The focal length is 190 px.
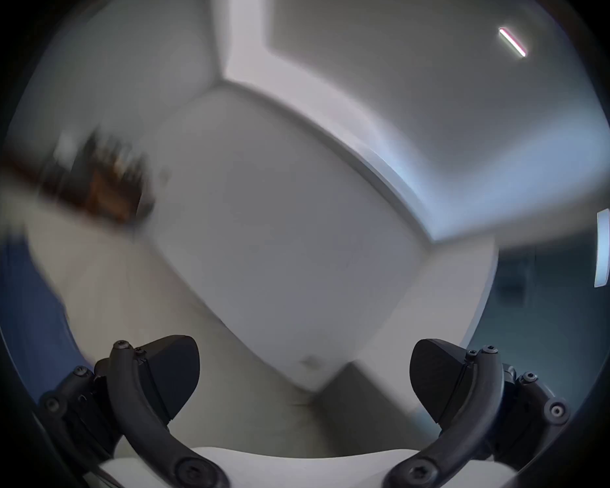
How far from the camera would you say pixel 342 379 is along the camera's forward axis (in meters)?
1.233

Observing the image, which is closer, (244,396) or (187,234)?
(244,396)

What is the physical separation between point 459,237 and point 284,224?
178.0cm

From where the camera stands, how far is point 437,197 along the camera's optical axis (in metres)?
1.573

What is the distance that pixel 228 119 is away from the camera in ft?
5.348

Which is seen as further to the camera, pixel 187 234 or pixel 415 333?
pixel 187 234

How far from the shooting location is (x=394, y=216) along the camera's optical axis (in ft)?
5.847

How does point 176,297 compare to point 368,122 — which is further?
point 368,122

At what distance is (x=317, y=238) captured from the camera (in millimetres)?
1570

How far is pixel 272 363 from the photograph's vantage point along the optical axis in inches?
51.44

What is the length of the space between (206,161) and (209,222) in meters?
0.624

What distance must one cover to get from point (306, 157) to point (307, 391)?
218.9cm

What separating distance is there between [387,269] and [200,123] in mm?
2481

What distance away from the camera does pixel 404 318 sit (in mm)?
1406

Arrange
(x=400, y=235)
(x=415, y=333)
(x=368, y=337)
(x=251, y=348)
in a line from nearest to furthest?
(x=415, y=333)
(x=251, y=348)
(x=368, y=337)
(x=400, y=235)

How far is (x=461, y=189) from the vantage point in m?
1.311

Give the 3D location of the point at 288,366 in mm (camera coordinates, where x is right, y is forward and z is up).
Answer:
(-138, 1326, -1020)

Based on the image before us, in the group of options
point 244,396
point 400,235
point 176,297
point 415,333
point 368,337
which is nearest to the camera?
point 244,396

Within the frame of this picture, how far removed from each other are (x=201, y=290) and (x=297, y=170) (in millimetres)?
1345

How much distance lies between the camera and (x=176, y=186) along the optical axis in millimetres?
1394

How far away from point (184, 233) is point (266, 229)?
705 mm

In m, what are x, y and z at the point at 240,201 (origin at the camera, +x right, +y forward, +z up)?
(-0.550, 1.494, 0.363)

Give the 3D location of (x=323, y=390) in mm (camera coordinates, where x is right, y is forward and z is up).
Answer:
(149, 1249, -1235)
